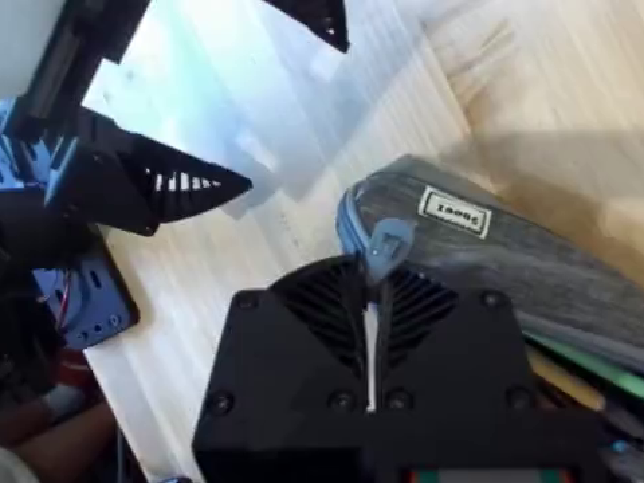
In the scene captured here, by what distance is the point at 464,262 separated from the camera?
0.225m

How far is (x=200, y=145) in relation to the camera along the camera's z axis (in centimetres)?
36.2

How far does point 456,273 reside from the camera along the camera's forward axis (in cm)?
22.1

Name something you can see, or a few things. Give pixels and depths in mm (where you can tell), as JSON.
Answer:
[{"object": "yellow-orange pen", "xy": [564, 387]}, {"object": "green pen", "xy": [628, 383], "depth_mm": 219}]

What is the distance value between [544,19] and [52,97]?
25.4cm

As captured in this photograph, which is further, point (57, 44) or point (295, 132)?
point (295, 132)

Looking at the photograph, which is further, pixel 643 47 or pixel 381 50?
pixel 381 50

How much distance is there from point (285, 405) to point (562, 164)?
239 mm

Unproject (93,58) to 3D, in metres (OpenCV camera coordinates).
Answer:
(-0.090, -0.073, 0.203)

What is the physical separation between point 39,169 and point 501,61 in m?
0.352

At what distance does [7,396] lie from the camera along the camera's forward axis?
1.790m

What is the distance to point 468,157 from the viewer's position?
0.977 feet

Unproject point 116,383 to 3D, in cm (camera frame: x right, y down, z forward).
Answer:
(-17.1, 11.9, 43.1)

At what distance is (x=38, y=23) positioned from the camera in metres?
0.176

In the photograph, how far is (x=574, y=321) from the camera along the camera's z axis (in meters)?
0.212

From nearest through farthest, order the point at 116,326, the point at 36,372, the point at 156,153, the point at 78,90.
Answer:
the point at 78,90, the point at 156,153, the point at 116,326, the point at 36,372

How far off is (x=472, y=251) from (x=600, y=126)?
0.121 meters

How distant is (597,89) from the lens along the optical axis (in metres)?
0.267
